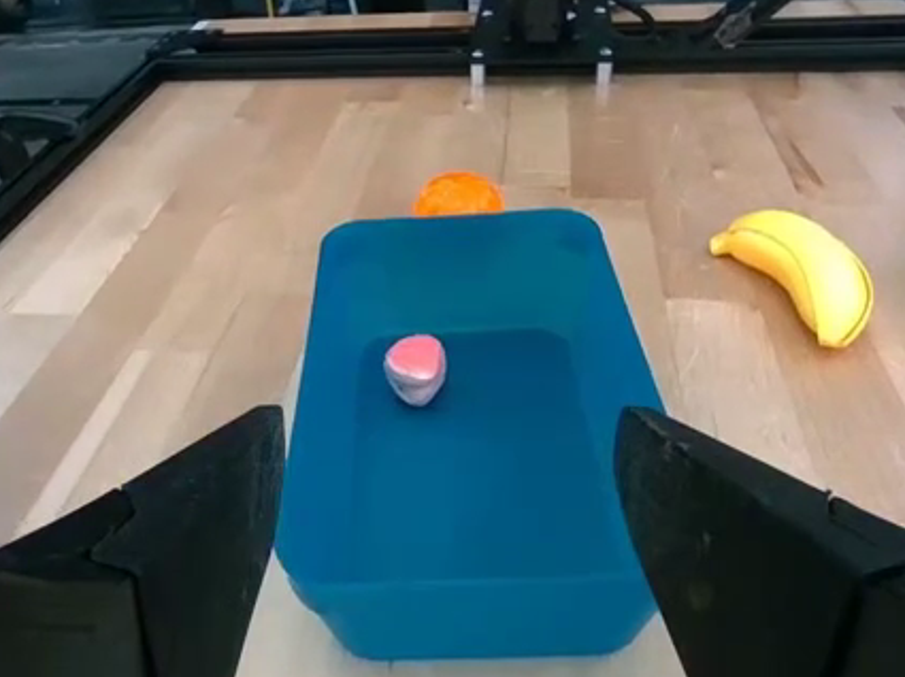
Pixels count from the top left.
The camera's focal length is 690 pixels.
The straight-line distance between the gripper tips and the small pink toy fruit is 203 mm.
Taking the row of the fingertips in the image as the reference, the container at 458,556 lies below it.
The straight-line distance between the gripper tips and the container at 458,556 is 170 mm.
